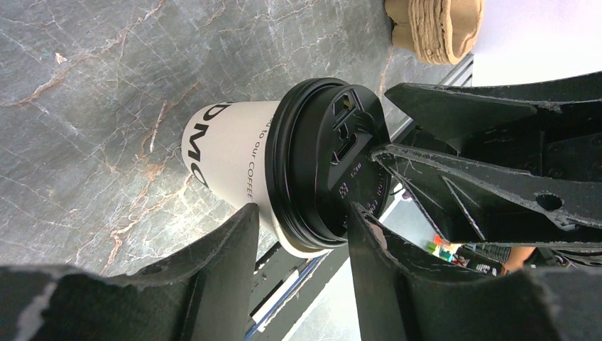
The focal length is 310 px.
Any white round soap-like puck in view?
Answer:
no
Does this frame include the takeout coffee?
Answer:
yes
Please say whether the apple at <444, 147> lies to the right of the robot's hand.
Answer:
apple not found
